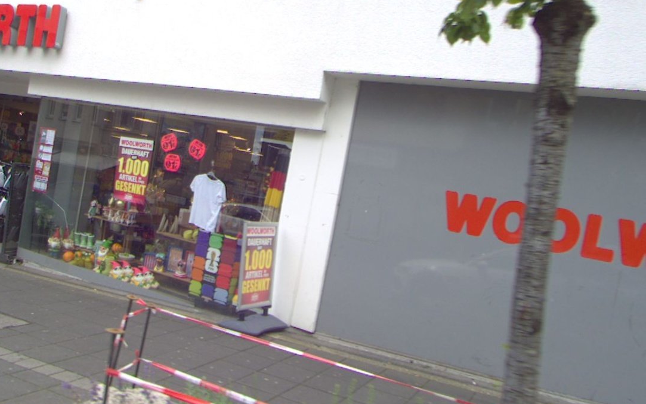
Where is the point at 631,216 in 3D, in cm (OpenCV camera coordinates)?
(265, 13, 558)

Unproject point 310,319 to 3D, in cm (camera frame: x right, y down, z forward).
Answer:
(-16, 127, 663)

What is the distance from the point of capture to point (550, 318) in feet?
7.20

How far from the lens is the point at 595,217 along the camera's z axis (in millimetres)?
5698

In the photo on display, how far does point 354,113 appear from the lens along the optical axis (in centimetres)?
659

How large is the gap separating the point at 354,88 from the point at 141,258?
4.65 meters

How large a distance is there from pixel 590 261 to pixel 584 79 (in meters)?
3.87

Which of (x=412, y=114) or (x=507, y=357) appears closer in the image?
(x=507, y=357)

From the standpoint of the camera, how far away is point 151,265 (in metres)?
8.18

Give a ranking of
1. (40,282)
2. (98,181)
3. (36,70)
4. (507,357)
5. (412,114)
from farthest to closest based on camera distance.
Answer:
1. (98,181)
2. (36,70)
3. (40,282)
4. (412,114)
5. (507,357)

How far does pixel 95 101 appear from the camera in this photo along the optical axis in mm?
7928

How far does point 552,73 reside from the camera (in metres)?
2.17

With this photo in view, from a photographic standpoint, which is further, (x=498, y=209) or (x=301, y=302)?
(x=301, y=302)

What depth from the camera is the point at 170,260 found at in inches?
324

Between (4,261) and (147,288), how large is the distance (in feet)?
9.20

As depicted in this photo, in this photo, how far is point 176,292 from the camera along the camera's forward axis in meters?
7.91

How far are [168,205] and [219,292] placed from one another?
4.64 meters

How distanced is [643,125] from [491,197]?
1.36 meters

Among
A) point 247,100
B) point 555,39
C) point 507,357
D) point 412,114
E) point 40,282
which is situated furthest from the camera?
point 40,282

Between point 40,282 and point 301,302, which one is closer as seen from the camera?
point 301,302

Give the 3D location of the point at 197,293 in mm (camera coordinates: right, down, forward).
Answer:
(-1589, 1118, 7280)

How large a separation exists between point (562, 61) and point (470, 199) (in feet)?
13.1

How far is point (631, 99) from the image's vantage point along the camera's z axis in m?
5.56
